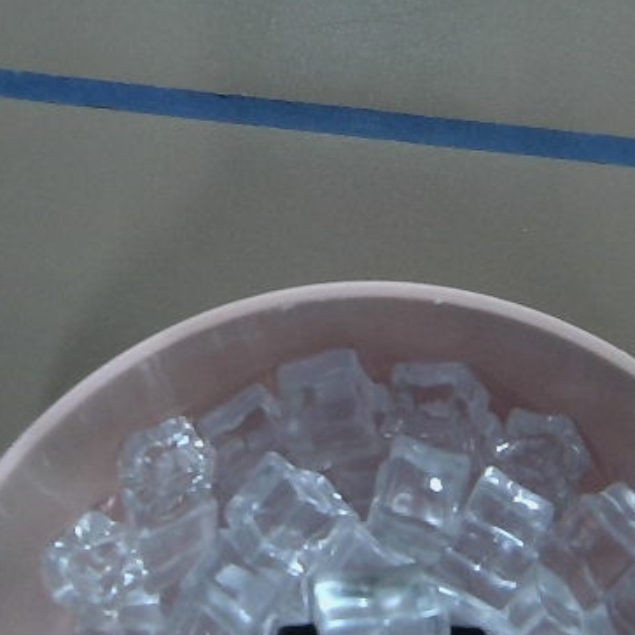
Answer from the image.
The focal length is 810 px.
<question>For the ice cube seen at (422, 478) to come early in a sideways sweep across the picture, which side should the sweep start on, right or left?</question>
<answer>right</answer>
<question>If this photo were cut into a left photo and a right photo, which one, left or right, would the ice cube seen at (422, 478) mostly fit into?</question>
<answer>right</answer>
